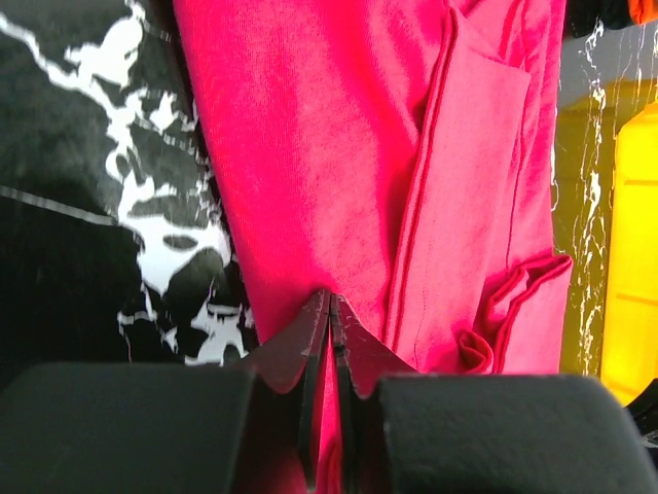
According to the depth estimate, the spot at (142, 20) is 99 mm from the camera.
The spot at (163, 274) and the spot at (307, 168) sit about 57 mm from each other.
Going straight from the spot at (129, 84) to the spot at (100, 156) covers 19 mm.
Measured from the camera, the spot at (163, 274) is 113 mm away.
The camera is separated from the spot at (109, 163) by 100 mm.
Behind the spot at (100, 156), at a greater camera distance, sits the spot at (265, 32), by 20 mm.
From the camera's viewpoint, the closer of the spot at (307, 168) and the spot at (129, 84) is the spot at (129, 84).
